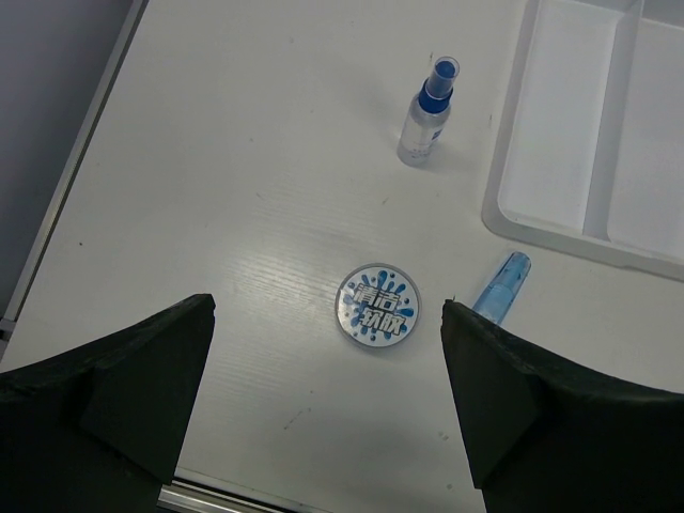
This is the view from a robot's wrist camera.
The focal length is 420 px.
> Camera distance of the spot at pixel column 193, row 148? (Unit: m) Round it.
About 0.40 m from the camera.
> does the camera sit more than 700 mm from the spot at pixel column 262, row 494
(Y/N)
N
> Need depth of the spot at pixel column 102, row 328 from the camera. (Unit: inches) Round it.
That's 15 in.
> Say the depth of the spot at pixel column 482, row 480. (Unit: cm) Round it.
Roughly 10 cm.
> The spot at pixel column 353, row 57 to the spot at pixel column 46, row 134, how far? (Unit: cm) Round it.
~31 cm
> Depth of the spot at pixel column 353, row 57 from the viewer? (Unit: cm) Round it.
Approximately 42 cm.
